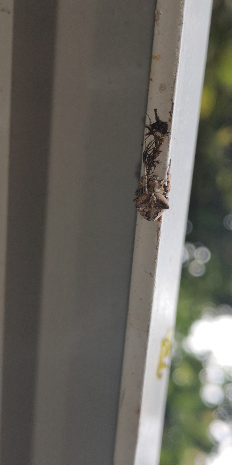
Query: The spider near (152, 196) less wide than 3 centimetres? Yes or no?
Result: Yes.
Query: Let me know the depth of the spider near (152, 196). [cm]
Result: 14.7 centimetres from the camera.
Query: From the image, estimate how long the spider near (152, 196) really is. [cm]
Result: Around 2.2 centimetres long.
